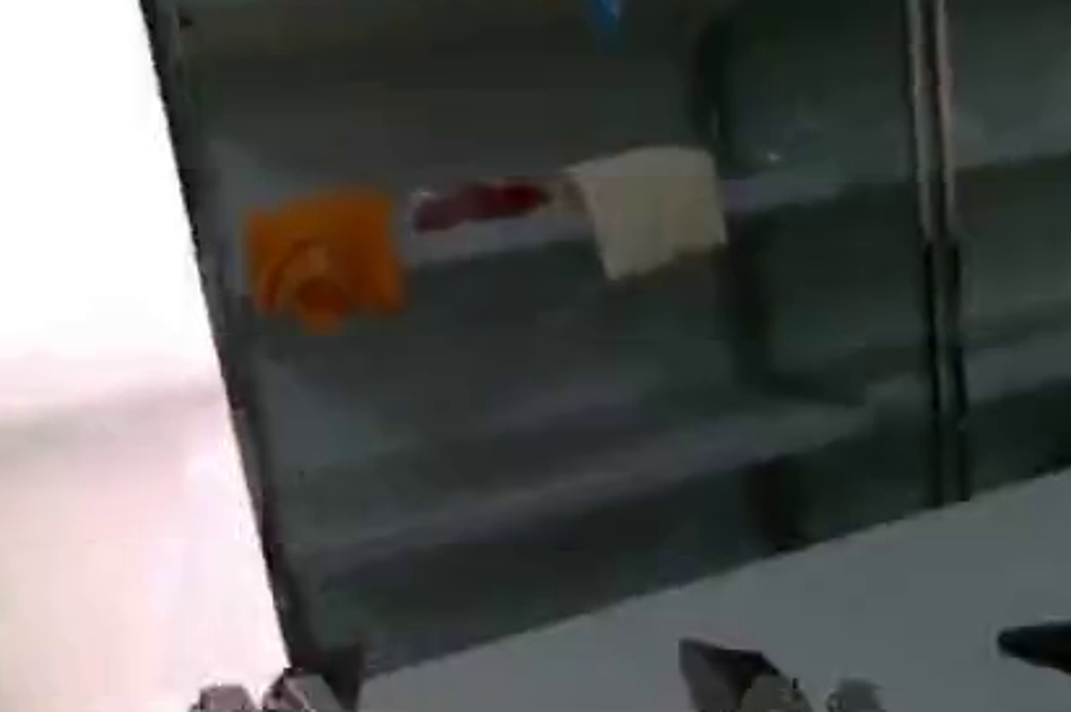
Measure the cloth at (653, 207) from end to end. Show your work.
Physical size ~ 15.4 cm
Endpoints: (635, 151), (671, 260)
Size in the image = sqrt((671 - 635)**2 + (260 - 151)**2) = 115 px
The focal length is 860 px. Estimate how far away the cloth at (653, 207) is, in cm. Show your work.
Distance = focal length * physical size / size in the image = 860 * 15.4 / 115 = 115.2 cm
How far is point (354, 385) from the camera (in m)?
1.461
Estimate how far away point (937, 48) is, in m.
1.109
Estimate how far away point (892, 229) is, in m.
1.501
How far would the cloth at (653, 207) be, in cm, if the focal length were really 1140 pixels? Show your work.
Distance = focal length * physical size / size in the image = 1140 * 15.4 / 115 = 152.7 cm
